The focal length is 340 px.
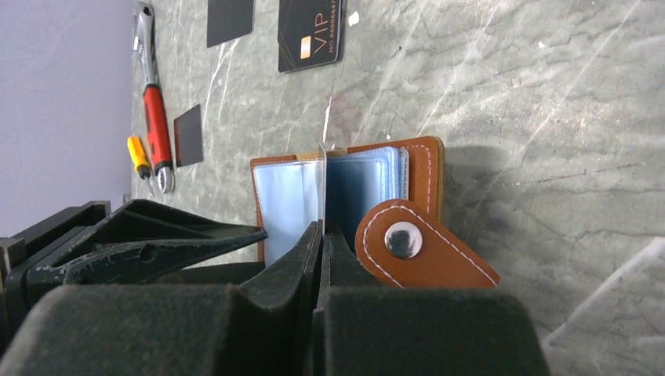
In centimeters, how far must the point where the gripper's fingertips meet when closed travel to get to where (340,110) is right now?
6.0

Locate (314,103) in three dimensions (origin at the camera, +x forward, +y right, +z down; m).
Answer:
(0.184, -0.013, -0.045)

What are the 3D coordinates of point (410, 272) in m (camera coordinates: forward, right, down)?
(0.089, 0.019, 0.022)

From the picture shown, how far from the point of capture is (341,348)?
0.029m

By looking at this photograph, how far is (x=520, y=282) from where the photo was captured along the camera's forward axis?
0.108 meters

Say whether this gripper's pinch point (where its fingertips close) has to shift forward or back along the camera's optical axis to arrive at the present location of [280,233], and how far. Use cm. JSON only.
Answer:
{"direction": "forward", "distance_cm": 5.6}

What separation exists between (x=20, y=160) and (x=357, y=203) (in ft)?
2.002

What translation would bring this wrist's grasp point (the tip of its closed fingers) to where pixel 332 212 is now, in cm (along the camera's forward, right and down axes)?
(0.7, 0.3, -0.7)

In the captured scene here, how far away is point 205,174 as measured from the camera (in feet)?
1.024

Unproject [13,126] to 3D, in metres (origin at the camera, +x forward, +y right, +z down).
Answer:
(0.490, -0.473, -0.087)

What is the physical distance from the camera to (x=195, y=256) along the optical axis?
0.576ft

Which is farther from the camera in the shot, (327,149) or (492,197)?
(327,149)

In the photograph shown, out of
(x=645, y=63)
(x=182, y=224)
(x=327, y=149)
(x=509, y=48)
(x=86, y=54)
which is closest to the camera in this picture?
(x=645, y=63)

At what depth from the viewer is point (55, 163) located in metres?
0.533

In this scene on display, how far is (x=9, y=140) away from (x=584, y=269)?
2.244 feet

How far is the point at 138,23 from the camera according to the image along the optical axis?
0.422 m

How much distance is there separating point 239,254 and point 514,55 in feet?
0.746

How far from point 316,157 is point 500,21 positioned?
93 mm

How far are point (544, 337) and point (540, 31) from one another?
9.3 cm

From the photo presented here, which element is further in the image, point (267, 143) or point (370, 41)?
point (267, 143)

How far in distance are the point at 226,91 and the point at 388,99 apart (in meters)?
0.171

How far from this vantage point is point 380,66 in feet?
0.487

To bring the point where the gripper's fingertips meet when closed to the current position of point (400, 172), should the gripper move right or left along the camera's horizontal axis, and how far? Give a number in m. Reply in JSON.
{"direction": "right", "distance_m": 0.027}

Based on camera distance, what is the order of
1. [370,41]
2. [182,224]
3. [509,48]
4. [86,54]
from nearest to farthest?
[509,48]
[370,41]
[182,224]
[86,54]

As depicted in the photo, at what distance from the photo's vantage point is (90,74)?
524 mm

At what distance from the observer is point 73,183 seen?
0.556 m
